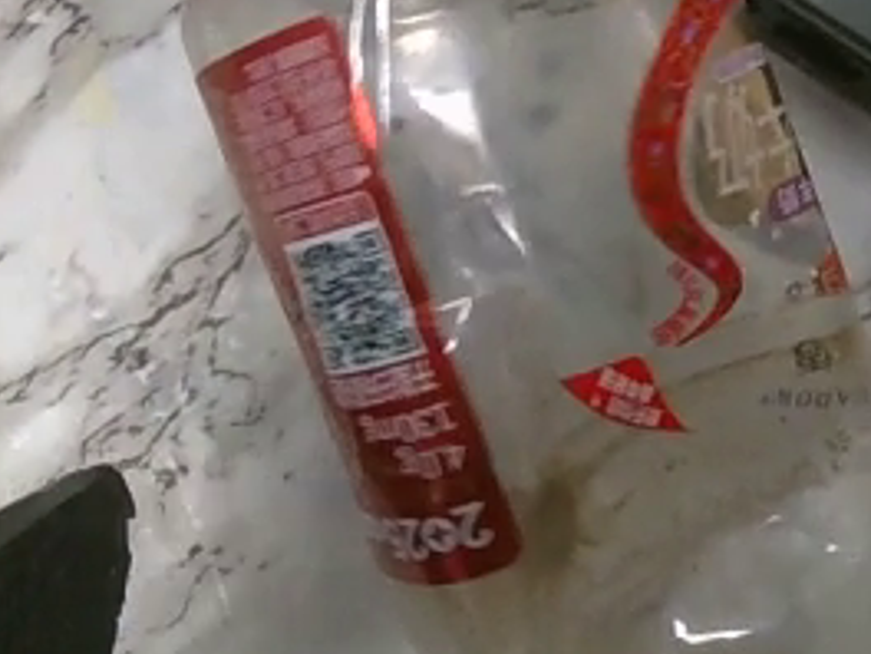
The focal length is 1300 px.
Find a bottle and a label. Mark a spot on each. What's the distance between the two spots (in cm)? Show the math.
Bottle: at (499, 113), depth ≈ 12.1 cm
Label: at (291, 120), depth ≈ 12.1 cm
Offset in the image plane ≈ 1.9 cm
Depth offset = 12.1 − 12.1 = 0.0 cm
Total distance = √(offset in the image plane² + depth offset²) = √(1.9² + 0.0²) = 1.9 cm
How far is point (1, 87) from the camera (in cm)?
17.4
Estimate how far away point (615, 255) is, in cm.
12.9
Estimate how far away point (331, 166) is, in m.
0.120
